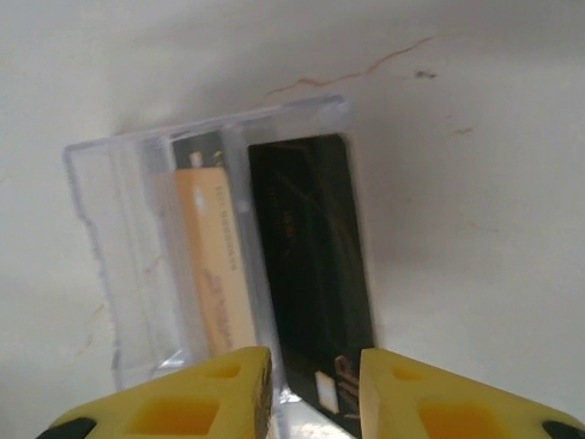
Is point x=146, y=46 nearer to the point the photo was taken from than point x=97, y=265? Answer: Yep
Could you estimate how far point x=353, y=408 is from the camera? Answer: 12.9 cm
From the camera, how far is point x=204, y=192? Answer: 14.3 cm
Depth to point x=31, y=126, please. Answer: 21.5 cm
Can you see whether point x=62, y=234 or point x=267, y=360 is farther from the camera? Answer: Point x=62, y=234
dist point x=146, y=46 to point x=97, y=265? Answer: 10.1 cm
